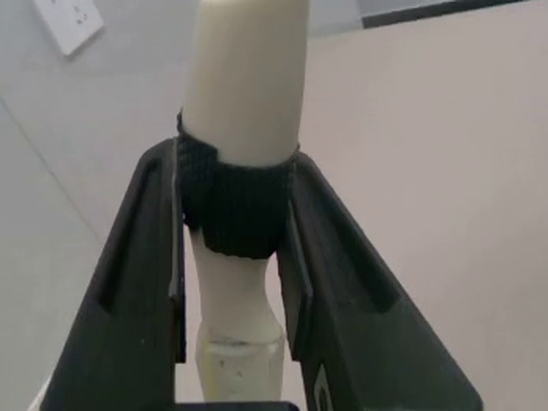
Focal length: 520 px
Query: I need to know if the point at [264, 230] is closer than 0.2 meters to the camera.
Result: yes
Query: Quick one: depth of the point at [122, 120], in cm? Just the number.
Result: 69.2
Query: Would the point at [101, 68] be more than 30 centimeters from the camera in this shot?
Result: yes
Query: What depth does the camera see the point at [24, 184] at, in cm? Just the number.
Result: 55.1
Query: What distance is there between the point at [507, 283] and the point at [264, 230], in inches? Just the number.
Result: 18.6
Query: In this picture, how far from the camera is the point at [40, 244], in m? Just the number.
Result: 0.574
